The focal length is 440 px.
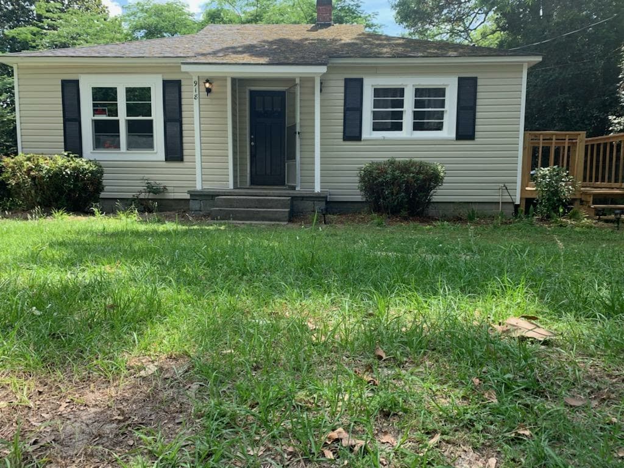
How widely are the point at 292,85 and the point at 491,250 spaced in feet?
22.8

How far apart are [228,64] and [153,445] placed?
320 inches

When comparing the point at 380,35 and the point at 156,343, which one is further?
the point at 380,35

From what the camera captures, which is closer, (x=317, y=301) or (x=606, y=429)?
(x=606, y=429)

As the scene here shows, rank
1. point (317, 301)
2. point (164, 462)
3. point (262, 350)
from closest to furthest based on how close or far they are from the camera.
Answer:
point (164, 462) < point (262, 350) < point (317, 301)

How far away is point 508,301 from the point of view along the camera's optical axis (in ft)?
8.64

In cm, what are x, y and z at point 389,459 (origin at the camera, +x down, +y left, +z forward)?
(74, -25, 142)

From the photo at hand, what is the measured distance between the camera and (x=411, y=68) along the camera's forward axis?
934 cm

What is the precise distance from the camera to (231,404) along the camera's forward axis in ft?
5.52

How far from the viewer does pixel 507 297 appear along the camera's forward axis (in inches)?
106

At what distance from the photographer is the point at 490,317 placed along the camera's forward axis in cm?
244

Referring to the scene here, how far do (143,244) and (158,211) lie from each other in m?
5.49

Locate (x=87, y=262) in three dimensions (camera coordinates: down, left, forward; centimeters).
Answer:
(24, 189, 367)

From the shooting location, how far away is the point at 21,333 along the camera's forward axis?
2.21 metres

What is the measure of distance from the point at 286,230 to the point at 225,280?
3.41 meters

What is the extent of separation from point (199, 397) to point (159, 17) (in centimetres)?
2332

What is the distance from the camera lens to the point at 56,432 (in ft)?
5.20

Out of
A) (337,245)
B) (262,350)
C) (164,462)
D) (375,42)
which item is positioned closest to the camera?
(164,462)

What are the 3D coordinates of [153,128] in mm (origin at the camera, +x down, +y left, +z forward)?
(-2360, 3564, 9789)

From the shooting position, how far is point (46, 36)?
59.4 feet

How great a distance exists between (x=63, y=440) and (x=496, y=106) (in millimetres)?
9855

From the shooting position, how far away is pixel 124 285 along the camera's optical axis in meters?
2.94

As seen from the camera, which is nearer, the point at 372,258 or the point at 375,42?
the point at 372,258
